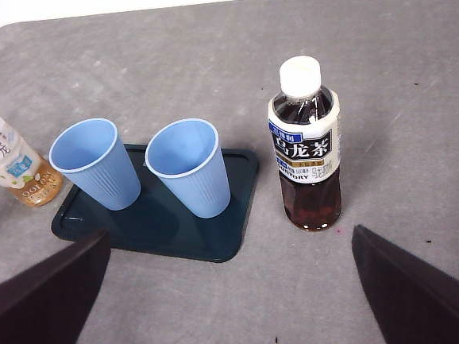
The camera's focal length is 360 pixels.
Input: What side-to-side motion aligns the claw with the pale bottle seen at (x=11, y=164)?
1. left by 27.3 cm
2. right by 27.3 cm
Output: 1
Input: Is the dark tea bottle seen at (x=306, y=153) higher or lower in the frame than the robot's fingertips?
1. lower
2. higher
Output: 2
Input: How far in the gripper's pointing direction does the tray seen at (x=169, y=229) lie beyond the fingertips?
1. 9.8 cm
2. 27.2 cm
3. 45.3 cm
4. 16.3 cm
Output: 2
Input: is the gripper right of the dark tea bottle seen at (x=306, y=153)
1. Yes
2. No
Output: 2
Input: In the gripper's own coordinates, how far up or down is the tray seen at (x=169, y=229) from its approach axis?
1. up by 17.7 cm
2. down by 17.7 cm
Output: 2
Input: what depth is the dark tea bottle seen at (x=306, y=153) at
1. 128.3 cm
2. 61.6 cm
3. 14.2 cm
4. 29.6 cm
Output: 4
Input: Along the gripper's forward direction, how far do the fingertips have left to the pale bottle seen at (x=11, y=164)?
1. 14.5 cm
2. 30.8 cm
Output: 2
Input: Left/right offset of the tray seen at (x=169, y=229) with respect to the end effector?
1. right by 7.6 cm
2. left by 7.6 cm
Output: 2
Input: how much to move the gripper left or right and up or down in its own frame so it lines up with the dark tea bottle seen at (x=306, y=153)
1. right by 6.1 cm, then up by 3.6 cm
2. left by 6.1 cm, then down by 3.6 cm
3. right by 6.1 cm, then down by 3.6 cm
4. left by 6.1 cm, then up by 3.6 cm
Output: 3
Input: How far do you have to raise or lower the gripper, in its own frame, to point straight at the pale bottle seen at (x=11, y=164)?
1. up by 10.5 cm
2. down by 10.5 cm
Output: 2
